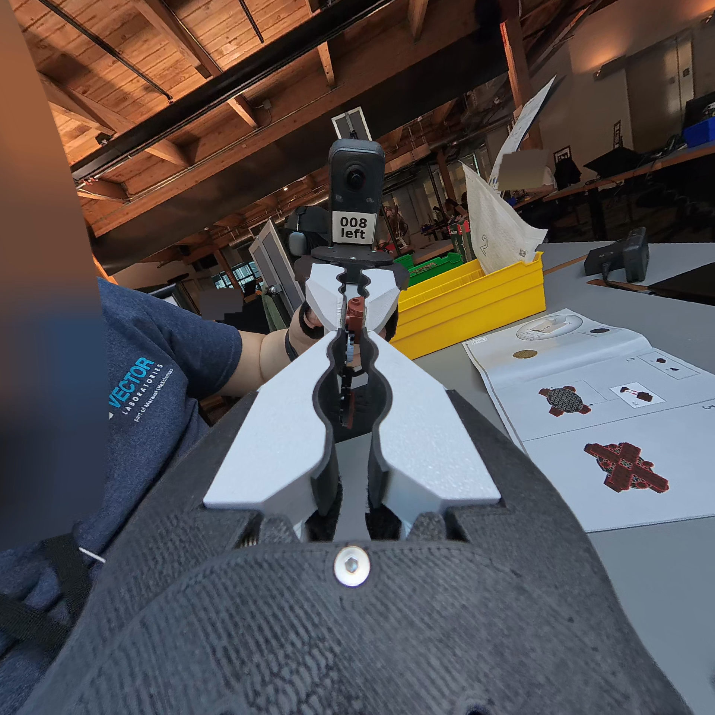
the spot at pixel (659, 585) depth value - 0.16 m
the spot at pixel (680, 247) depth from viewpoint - 0.54 m
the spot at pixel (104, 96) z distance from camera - 3.21 m
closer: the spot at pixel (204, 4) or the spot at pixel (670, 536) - the spot at pixel (670, 536)
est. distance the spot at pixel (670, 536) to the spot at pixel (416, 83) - 5.78 m
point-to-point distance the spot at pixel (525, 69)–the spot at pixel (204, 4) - 4.06 m
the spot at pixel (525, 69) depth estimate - 4.16 m
